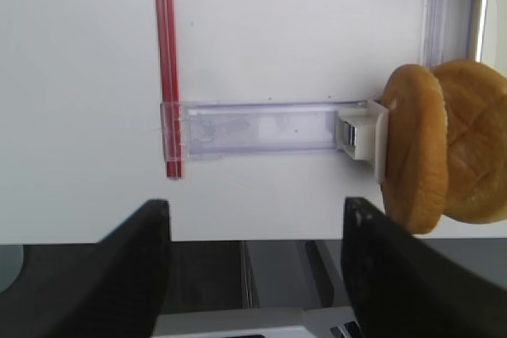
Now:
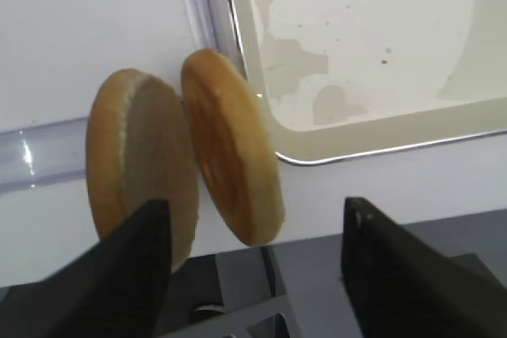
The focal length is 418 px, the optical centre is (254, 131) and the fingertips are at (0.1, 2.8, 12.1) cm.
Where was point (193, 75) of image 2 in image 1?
[461, 77]
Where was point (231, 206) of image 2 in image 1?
[470, 189]
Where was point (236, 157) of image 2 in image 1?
out of view
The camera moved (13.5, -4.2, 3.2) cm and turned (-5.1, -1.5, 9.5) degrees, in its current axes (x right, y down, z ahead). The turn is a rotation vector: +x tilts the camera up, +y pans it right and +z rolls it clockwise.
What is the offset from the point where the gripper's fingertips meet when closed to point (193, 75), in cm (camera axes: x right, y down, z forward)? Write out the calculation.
Match in image 1: (461, 77)
Lens distortion: small
With the camera's turn undone = (461, 77) rotated by (5.1, 1.5, -9.5) degrees = (464, 2)
Parallax in x = 464 - 193 = 271 px
Pixels from centre = 464 - 254 = 210 px
Depth = (focal length * move right - pixels from centre * move ahead) / parallax = (418 * 13.5 - 210 * 3.2) / 271 = (5643 - 672) / 271 = 4971 / 271 = 18.3 cm
Right of the camera = (x - centre x) * depth / focal length = (193 - 254) * 18.3 / 418 = -2.7 cm
Down from the camera = (y - centre y) * depth / focal length = (75 - 131) * 18.3 / 418 = -2.5 cm
Offset = (right, down, depth) - fingertips = (-2.7, -2.5, 18.3) - (0.1, 2.8, 12.1) = (-2.8, -5.3, 6.2) cm
Between the fingers? no
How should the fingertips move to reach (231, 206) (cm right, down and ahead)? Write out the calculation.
Match in image 1: (470, 189)
Lens distortion: small
With the camera's turn undone = (470, 189) rotated by (5.1, 1.5, -9.5) degrees = (487, 115)
Parallax in x = 487 - 231 = 256 px
Pixels from centre = 487 - 254 = 233 px
Depth = (focal length * move right - pixels from centre * move ahead) / parallax = (418 * 13.5 - 233 * 3.2) / 256 = (5643 - 745.6) / 256 = 4897.4 / 256 = 19.1 cm
Right of the camera = (x - centre x) * depth / focal length = (231 - 254) * 19.1 / 418 = -1.1 cm
Down from the camera = (y - centre y) * depth / focal length = (206 - 131) * 19.1 / 418 = 3.4 cm
Offset = (right, down, depth) - fingertips = (-1.1, 3.4, 19.1) - (0.1, 2.8, 12.1) = (-1.2, 0.6, 7.0) cm
Between the fingers? no
